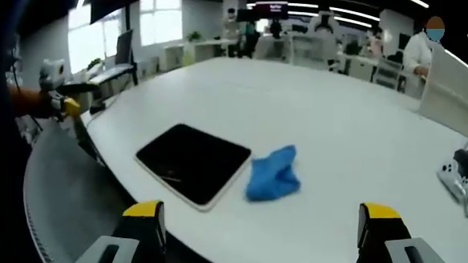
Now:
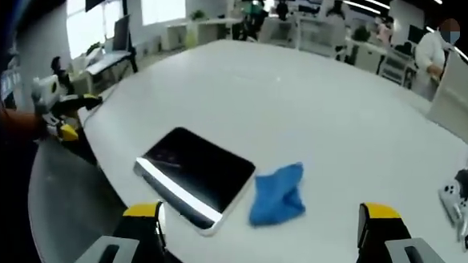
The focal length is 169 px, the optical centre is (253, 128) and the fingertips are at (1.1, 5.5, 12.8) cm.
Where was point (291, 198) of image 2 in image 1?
[286, 174]
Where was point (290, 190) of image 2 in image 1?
[284, 167]
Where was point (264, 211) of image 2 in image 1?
[260, 187]
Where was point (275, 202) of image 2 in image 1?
[270, 179]
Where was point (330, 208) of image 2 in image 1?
[326, 185]
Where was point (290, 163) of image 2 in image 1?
[284, 146]
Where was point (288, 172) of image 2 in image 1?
[282, 154]
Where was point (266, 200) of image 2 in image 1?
[262, 178]
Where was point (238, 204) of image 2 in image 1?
[234, 182]
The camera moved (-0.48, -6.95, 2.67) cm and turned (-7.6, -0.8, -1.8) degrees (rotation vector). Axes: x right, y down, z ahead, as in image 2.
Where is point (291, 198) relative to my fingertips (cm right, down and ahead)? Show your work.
Match in image 1: (286, 174)
Lens distortion: too large to triangulate
Estimated depth ≈ 25.2 cm
Right of the camera ≈ 6.1 cm
Down from the camera ≈ 11.2 cm
From the fingertips = (right, down, depth) − fingertips = (6.1, 11.2, 25.2) − (1.1, 5.5, 12.8) = (5.0, 5.7, 12.4) cm
Between the fingers? no
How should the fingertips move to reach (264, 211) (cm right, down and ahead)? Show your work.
Match in image 1: (260, 187)
Lens distortion: too large to triangulate
Estimated depth ≈ 22.7 cm
Right of the camera ≈ 1.5 cm
Down from the camera ≈ 12.1 cm
From the fingertips = (right, down, depth) − fingertips = (1.5, 12.1, 22.7) − (1.1, 5.5, 12.8) = (0.4, 6.6, 9.9) cm
Between the fingers? no
